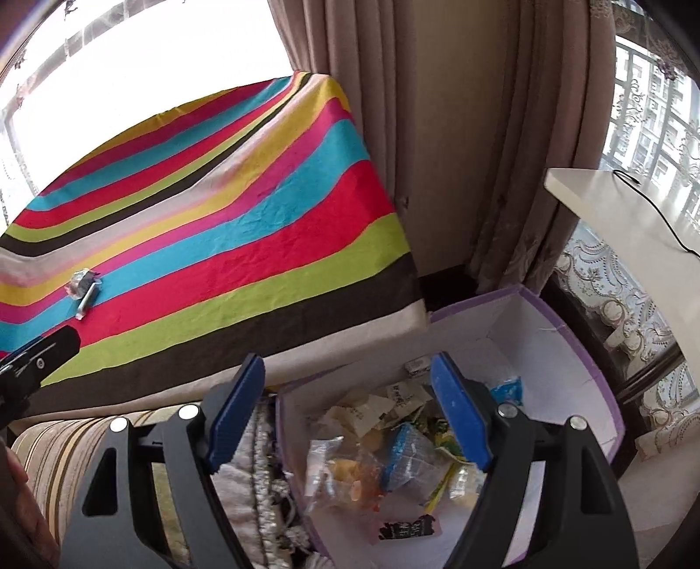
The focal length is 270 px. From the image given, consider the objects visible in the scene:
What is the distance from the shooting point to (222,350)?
21.4 centimetres

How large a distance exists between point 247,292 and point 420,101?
1.704 feet

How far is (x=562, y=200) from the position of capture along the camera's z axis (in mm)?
206

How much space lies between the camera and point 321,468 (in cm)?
17.9

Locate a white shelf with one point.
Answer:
[621, 205]

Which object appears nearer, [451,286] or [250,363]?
[250,363]

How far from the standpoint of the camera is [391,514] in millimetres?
207

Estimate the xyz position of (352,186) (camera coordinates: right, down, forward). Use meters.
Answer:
(0.003, -0.106, 0.266)

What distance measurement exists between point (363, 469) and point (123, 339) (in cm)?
28.3

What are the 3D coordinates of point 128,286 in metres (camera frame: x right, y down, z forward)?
(-0.295, -0.002, 0.270)

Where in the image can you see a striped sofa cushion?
(56, 451)

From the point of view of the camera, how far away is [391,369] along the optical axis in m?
0.302

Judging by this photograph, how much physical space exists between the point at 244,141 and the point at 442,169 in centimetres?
49.4

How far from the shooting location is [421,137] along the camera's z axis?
0.540 metres

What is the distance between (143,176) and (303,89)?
0.424 m

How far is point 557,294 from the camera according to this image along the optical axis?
851 mm

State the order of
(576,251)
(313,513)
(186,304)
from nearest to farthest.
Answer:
(313,513) < (186,304) < (576,251)

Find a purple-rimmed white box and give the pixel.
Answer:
(581,372)

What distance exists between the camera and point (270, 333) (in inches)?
8.82

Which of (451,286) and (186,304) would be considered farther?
(451,286)
